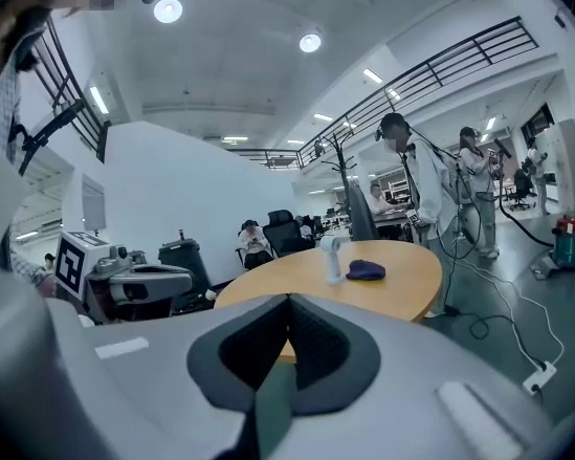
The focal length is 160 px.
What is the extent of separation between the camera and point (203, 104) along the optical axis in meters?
3.920

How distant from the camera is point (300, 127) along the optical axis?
566.5 centimetres

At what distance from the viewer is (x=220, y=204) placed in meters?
2.741

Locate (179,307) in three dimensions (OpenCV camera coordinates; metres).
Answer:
(-1.409, 1.030, 1.761)

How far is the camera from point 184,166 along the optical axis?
95.34 inches

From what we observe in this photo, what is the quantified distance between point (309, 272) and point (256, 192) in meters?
2.748

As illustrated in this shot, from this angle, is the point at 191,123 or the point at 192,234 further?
the point at 191,123

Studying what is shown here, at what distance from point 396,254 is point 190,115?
6.621 m

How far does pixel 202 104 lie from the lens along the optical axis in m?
3.899

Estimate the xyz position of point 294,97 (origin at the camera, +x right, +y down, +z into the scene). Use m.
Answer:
(0.212, -4.414, 4.283)

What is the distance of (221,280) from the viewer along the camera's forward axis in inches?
102.61

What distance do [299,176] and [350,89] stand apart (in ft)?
11.115

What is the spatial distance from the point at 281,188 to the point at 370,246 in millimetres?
2938

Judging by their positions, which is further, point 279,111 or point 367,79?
point 279,111

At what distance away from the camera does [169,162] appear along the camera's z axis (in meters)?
2.265

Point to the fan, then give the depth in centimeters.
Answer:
(332, 259), 52.5 centimeters

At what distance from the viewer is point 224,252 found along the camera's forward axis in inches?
106.27

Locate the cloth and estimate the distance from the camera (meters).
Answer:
(367, 269), 0.458 meters

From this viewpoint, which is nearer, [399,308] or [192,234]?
[399,308]
